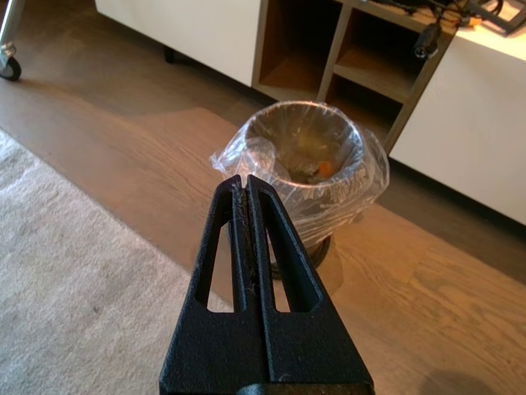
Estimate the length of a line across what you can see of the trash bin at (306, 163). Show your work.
Actual span ≈ 24.6 cm
Opposite edges: (255, 113), (358, 214)
Apparent span = √((358 - 255)² + (214 - 113)²) = 144 px
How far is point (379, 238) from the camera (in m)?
0.93
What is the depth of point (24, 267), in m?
0.88
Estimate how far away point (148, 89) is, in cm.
123.6
